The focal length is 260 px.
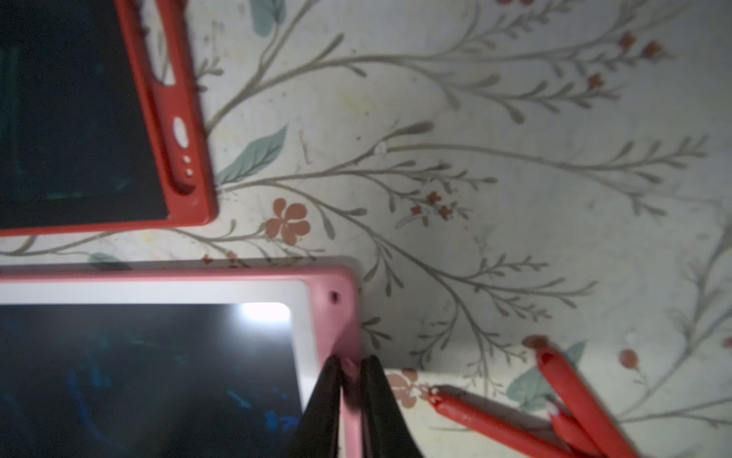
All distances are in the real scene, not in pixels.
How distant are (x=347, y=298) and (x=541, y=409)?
8.4 centimetres

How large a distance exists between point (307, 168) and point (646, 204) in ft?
0.33

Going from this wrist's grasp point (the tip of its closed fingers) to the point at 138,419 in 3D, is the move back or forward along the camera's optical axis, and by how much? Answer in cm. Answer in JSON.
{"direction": "forward", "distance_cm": 1.9}

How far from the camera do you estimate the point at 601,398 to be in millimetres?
92

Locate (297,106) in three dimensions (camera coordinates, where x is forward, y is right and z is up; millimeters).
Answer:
(77, -17, 33)

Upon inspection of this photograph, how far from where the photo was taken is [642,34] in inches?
2.53

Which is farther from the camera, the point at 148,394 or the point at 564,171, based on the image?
the point at 148,394

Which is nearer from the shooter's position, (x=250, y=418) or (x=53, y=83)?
(x=53, y=83)

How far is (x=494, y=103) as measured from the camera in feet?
0.23

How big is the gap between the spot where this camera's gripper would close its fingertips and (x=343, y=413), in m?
0.02

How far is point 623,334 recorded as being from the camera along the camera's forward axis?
85 mm

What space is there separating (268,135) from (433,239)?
61 mm

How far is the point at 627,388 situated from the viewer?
0.09 metres

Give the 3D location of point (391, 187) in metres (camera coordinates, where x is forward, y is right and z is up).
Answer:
(0.081, 0.011, 0.011)

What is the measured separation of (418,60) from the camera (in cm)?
7.1

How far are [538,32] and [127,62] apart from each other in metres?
0.12

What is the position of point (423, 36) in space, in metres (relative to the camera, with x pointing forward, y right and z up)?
(0.069, 0.019, 0.047)

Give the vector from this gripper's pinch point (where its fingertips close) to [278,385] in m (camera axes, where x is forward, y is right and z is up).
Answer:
(0.006, -0.031, -0.008)

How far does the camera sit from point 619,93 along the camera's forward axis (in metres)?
0.07

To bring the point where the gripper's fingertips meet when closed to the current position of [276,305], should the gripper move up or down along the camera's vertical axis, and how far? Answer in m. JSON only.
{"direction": "up", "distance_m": 0.024}

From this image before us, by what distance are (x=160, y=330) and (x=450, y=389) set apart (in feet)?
0.37

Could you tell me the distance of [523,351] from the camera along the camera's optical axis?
9.0 cm

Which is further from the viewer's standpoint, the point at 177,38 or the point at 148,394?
the point at 148,394

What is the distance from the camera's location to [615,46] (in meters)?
0.07
